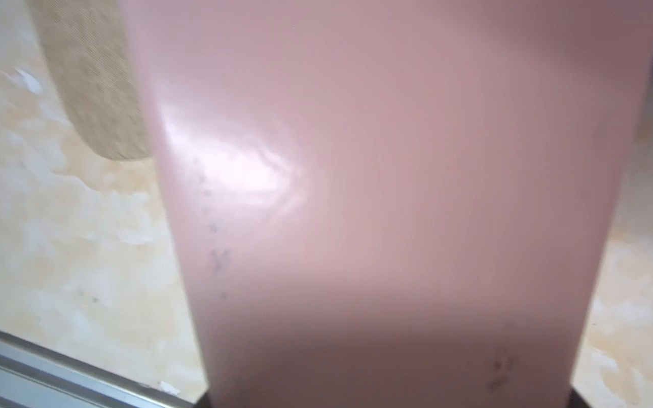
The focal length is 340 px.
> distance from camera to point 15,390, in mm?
Estimated at 270 mm.
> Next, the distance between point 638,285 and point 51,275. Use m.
Close to 0.341 m.
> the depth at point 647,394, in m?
Somewhere near 0.170 m.
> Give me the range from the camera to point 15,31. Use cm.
The camera is 21.3 cm from point 15,31.
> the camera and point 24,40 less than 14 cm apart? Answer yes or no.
No
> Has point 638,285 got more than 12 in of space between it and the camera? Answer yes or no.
No
